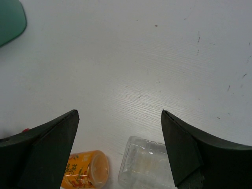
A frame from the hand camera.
How big is the sideways gap from the hand to the orange-filled bottle at (85,170), and which way, in cm? Number only. Use signs: + is right. -6.1
